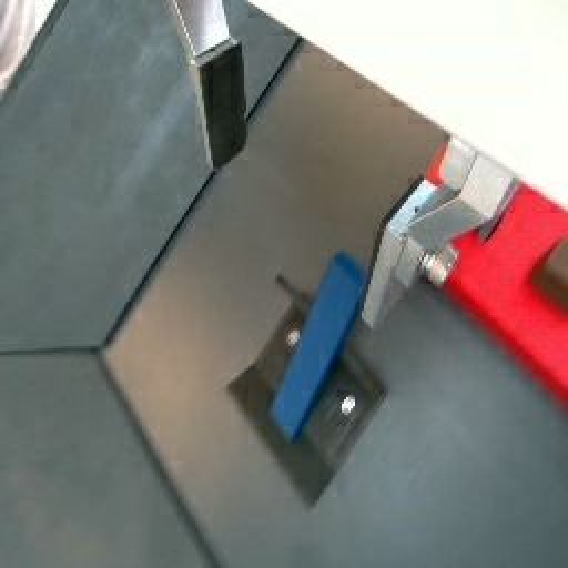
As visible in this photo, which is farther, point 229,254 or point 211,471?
point 229,254

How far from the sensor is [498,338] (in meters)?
0.310

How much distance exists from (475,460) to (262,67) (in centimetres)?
39.4

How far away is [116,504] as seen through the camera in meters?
0.371

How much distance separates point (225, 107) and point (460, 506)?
0.319 metres

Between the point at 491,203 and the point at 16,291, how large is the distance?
50.0 cm

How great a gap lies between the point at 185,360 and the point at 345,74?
0.320 m

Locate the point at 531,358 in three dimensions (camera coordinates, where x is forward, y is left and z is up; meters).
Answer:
(0.277, -0.205, -0.045)

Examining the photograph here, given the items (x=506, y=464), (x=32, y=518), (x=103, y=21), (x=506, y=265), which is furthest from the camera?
(x=103, y=21)

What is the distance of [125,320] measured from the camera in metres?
0.457

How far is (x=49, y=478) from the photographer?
1.211ft

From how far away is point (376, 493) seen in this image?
0.330 metres

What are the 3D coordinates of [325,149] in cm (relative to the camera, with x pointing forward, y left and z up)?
(40.2, -5.5, 11.7)

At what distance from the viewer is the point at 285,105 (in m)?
0.428

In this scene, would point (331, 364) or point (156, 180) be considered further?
point (156, 180)

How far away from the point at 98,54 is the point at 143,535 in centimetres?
39.7

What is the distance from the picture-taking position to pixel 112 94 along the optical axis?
395mm

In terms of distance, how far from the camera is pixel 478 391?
12.42 inches

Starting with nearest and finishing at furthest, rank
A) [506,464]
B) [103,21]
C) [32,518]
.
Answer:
[506,464], [32,518], [103,21]

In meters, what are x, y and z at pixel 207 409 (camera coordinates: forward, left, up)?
(0.399, 0.081, -0.109)

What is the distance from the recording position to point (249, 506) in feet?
1.202

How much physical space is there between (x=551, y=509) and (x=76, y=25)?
0.576 m

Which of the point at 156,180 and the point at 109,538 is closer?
the point at 109,538
